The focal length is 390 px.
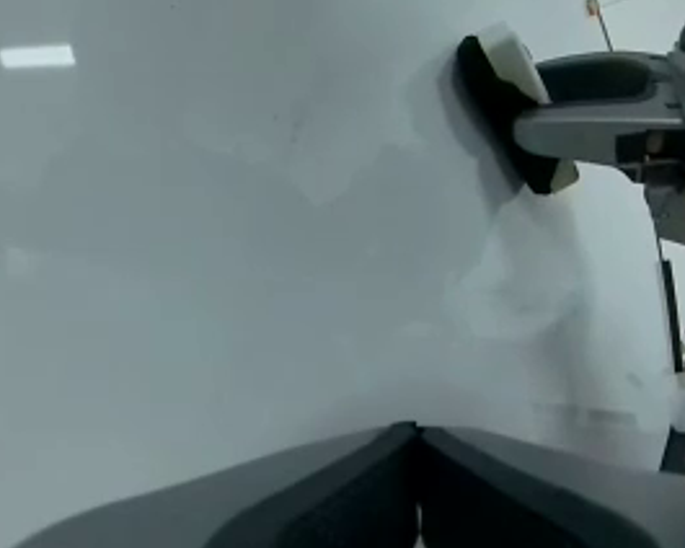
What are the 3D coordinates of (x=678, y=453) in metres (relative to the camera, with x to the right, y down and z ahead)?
(0.591, 0.348, 0.527)

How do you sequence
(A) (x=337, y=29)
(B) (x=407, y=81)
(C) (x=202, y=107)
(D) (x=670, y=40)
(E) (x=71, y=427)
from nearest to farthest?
(E) (x=71, y=427) < (C) (x=202, y=107) < (A) (x=337, y=29) < (B) (x=407, y=81) < (D) (x=670, y=40)

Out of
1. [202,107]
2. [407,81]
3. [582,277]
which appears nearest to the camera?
[202,107]

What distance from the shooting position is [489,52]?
0.625 ft

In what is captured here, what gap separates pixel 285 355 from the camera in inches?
5.35

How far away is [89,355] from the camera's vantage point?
0.326ft

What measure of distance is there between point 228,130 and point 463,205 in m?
0.135

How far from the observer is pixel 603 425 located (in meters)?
0.332

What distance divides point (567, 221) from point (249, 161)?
29.0 centimetres

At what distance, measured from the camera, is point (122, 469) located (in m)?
0.101

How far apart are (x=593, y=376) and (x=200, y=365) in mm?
347

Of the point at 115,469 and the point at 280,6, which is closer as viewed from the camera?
the point at 115,469

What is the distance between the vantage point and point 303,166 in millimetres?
146

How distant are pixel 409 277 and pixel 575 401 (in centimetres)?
22.4

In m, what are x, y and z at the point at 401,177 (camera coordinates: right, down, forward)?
(0.028, -0.046, 0.179)

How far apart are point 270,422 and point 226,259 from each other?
56 mm

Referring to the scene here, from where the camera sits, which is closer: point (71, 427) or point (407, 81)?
point (71, 427)

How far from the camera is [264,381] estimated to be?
131 millimetres

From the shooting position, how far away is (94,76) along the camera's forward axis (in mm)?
101

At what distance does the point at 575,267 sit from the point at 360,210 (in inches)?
9.80

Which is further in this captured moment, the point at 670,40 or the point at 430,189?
the point at 670,40

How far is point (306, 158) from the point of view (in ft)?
0.483

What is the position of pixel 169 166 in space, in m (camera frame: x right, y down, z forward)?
(-0.054, -0.032, 0.116)
